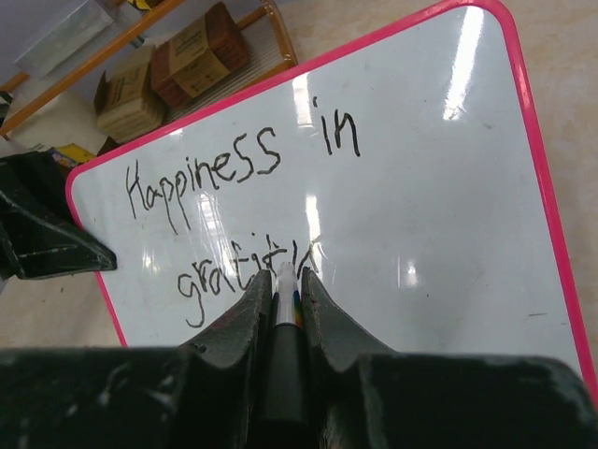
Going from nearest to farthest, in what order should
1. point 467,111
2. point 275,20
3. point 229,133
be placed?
point 467,111, point 229,133, point 275,20

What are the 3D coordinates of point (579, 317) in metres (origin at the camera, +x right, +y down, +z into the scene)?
(0.153, 0.049, 0.197)

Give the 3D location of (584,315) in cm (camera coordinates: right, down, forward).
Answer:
(20.6, 6.3, 26.1)

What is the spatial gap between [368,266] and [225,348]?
17.3 cm

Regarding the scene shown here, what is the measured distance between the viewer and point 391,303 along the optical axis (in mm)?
232

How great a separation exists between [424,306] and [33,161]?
34.5cm

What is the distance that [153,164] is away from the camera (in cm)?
28.0

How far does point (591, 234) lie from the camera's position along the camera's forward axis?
0.918 ft

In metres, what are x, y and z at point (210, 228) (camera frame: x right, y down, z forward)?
(-0.066, 0.001, 0.274)

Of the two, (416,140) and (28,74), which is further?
(28,74)

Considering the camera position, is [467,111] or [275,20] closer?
[467,111]

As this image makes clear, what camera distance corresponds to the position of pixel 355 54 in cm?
21.2

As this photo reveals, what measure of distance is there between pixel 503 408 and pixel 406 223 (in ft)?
0.641

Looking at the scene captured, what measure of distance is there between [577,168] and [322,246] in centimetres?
23.5

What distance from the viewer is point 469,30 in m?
0.190

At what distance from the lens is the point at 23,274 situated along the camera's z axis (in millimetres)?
316

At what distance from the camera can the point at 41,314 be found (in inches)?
22.54

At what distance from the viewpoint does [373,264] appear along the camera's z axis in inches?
9.16

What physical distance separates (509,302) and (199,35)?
0.542 metres

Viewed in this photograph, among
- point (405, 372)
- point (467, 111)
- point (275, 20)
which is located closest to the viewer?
point (405, 372)

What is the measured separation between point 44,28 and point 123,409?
0.676 m

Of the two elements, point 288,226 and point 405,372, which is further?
point 288,226

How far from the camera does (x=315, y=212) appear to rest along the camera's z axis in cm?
24.1
